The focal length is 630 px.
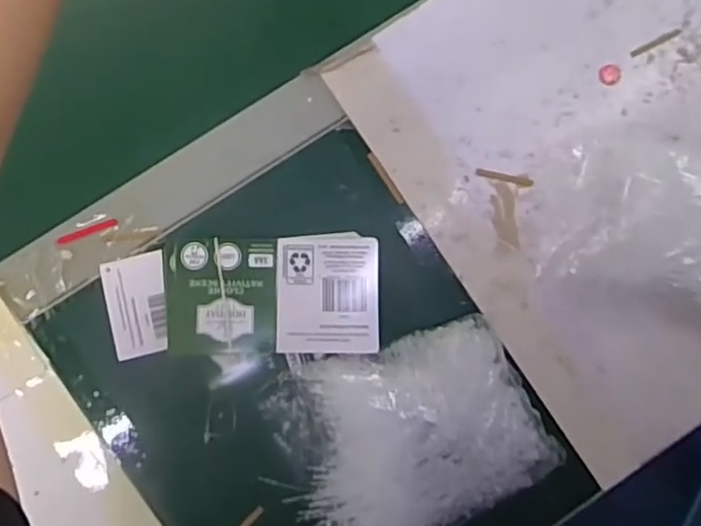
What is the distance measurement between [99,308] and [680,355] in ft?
1.23

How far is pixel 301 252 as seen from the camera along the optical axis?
1.309 ft

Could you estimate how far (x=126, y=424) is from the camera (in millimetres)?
403

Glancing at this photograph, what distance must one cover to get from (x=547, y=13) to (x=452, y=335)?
234 mm

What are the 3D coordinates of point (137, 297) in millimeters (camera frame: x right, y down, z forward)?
(-136, 22, 401)

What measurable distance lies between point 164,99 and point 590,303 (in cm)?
33.0

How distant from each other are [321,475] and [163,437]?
4.05 inches

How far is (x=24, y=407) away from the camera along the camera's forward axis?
0.40 meters

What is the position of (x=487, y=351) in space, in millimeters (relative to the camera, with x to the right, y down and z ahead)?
(81, 52, 384)

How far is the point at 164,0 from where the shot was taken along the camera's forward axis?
431 mm

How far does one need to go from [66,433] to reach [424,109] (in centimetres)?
31.3

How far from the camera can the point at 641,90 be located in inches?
17.29

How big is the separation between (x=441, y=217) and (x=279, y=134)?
12.1cm

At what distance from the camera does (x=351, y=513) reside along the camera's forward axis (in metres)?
0.40

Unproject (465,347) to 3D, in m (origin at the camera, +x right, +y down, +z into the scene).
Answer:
(0.068, 0.050, 0.384)

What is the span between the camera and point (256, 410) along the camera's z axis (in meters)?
0.41

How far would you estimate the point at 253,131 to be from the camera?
0.41 metres

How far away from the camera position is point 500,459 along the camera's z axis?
39.9 cm
